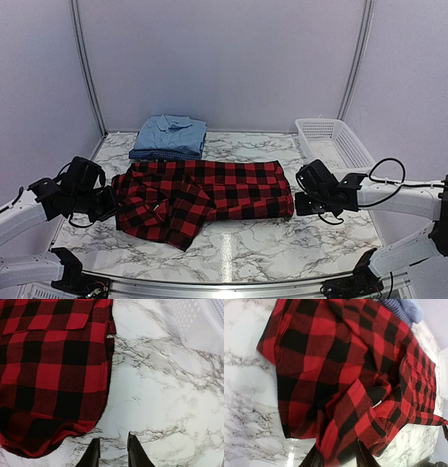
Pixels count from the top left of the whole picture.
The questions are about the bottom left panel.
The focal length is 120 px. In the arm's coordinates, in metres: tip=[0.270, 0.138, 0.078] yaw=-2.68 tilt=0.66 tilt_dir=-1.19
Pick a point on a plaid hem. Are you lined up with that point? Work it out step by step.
Plaid hem: at (52, 376)
Where the gripper would land if lowered vertically: (107, 428)
Error right in the picture ≈ -0.080 m
Error up in the picture ≈ 0.075 m
Picture right, in the arm's axes = (cos(yaw), sin(yaw)) = (cos(-2.68), sin(-2.68)) = (-0.895, -0.445)
Picture up, in the arm's axes = (-sin(yaw), cos(yaw)) = (0.445, -0.895)
Move = error right · picture right + error up · picture up = -0.080 · (-0.895, -0.445) + 0.075 · (0.445, -0.895) = (0.105, -0.032) m
Goal = tip + move = (0.270, 0.138) + (0.105, -0.032) = (0.375, 0.106) m
Length of the move = √(0.105² + (-0.032)²) = 0.110 m
Lined up (within 0.02 m)? 0.110 ≥ 0.02, so no
